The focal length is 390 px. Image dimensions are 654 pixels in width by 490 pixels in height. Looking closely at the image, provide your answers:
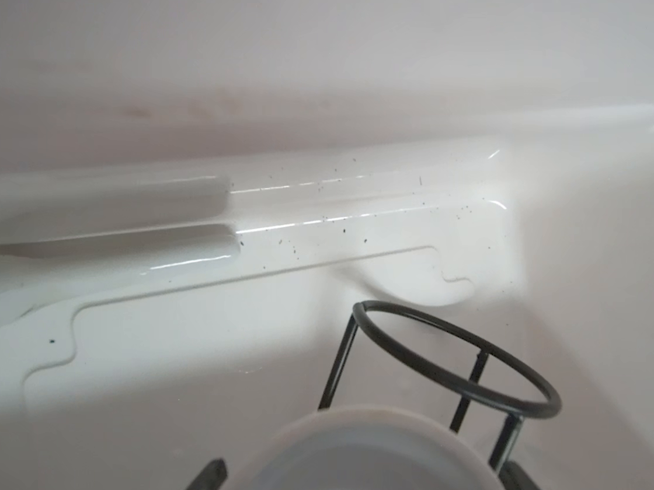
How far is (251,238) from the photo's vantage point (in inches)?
7.26

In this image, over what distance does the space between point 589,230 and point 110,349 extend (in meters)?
0.219

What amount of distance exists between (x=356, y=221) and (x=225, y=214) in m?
0.063

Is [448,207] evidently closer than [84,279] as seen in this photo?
No

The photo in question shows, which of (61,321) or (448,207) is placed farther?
(448,207)

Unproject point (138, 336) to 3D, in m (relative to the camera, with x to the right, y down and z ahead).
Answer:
(-0.079, 0.036, 0.173)

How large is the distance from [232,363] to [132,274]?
0.182 ft

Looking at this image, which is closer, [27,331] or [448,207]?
[27,331]

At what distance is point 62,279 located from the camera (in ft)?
0.516

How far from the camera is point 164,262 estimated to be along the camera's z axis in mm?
173

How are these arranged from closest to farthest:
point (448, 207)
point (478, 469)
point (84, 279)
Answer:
point (478, 469) → point (84, 279) → point (448, 207)

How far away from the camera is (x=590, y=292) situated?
0.180 metres

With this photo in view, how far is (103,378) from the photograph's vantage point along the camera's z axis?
170 millimetres

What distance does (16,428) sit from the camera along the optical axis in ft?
0.533

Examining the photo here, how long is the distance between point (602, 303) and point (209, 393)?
187 mm

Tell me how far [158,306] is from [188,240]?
2.9cm

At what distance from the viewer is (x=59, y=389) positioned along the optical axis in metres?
0.166

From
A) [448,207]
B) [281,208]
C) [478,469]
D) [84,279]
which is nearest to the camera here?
[478,469]

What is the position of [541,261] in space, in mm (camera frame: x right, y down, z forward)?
(118, 9, 206)

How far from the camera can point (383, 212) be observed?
7.96 inches

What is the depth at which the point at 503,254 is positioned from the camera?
8.68 inches

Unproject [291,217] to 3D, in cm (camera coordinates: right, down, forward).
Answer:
(-1.6, -1.2, 18.9)

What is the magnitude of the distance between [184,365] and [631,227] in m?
0.202
